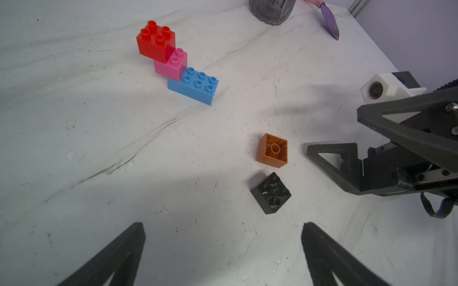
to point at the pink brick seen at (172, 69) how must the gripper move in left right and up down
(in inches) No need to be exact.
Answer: 3 inches left; 3 inches up
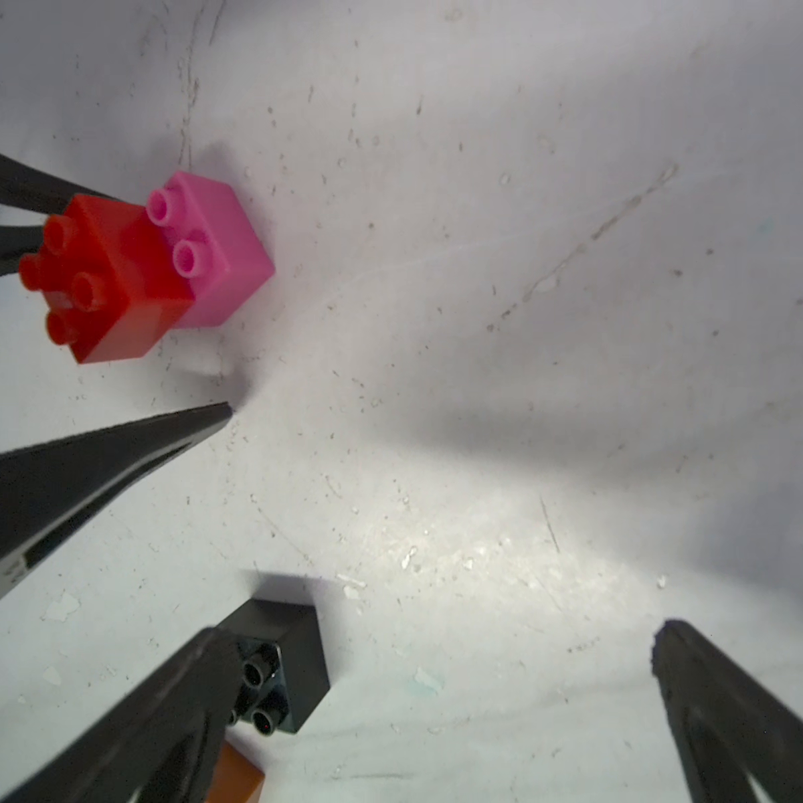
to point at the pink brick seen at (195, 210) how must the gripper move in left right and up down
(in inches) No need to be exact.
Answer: 3 inches left; 3 inches up
